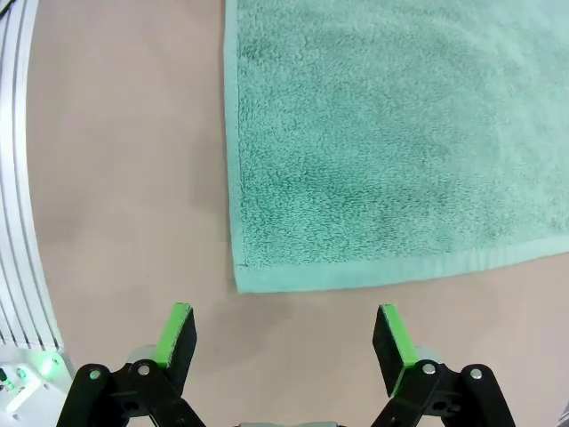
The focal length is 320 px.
the spot at (148, 33)/the spot at (122, 393) farther from lens:
The spot at (148, 33).
the spot at (459, 186) camera distance:
18.9 cm.
the spot at (459, 186) ↔ the spot at (196, 168) distance:
16.3 cm.
the spot at (389, 215) depth value:
18.7 cm.
the spot at (196, 168) z distance from camera:
17.3 cm.
the spot at (299, 283) camera depth:
19.1 cm.
real distance the spot at (389, 215) to the spot at (299, 283):
6.8 cm.
